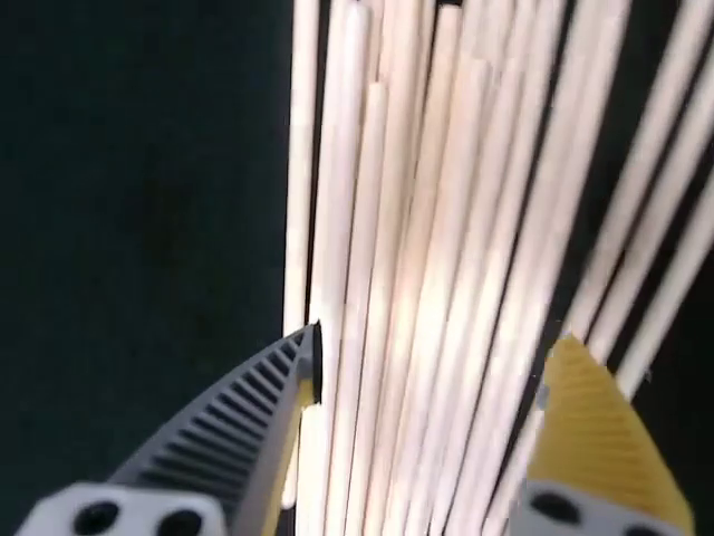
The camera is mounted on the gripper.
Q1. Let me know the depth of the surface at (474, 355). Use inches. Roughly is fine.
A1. 5 inches from the camera.

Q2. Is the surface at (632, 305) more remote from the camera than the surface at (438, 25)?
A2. yes

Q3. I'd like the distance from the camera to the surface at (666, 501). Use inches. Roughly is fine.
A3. It's roughly 3 inches from the lens.

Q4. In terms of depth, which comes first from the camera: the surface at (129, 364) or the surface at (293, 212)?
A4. The surface at (293, 212) is nearer.

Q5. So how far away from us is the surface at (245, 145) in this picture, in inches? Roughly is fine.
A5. It's roughly 5 inches from the lens.

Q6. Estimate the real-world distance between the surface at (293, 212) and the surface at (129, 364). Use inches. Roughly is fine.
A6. Straight line: 3 inches.

